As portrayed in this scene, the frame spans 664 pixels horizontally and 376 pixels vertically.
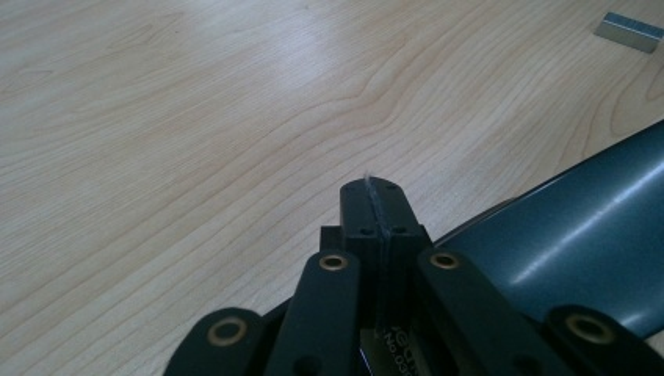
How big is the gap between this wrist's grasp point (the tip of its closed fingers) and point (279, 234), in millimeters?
62

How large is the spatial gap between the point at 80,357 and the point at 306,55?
0.202 m

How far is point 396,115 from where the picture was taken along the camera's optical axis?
199mm

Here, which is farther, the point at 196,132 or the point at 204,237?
the point at 196,132

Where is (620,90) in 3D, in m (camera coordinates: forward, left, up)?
(0.201, -0.172, 0.058)

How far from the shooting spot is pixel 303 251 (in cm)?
15.7

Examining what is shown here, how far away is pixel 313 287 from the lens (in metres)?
0.065

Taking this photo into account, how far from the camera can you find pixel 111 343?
14.0cm

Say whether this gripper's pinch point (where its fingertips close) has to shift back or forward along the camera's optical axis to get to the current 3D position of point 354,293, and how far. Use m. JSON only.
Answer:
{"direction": "back", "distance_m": 0.050}

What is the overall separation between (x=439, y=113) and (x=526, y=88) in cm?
5.9

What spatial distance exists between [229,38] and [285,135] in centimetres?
10.3

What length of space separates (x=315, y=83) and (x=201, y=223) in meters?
0.110

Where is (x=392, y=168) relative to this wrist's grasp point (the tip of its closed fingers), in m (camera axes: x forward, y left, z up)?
(0.066, -0.022, 0.018)

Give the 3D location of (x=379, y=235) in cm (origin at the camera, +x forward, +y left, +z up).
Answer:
(8.3, -1.1, -1.2)

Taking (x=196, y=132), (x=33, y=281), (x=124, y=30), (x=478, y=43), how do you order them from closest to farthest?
1. (x=33, y=281)
2. (x=196, y=132)
3. (x=478, y=43)
4. (x=124, y=30)

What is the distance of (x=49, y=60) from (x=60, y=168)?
0.344 feet

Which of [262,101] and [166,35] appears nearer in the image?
[262,101]

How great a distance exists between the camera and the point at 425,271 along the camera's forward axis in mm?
69

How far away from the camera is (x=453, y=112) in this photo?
198mm

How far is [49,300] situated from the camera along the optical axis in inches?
5.91

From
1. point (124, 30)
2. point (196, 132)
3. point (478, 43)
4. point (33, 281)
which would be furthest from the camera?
point (124, 30)

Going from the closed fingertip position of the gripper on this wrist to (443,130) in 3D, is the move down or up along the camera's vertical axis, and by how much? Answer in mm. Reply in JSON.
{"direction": "up", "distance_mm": 39}

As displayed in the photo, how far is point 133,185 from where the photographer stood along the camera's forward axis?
180 mm

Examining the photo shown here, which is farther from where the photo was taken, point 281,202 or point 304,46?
point 304,46

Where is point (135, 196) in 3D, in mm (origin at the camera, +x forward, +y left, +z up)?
(177, 103, -5)

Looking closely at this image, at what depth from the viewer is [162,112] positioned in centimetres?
20.8

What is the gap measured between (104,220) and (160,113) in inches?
2.86
